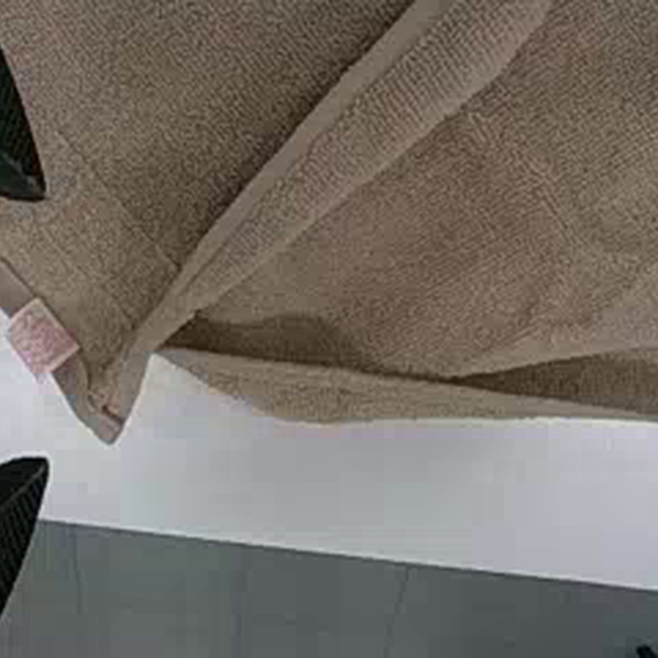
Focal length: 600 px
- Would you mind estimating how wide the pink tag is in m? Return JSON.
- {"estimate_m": 0.020}
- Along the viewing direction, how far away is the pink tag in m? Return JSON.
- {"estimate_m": 0.241}
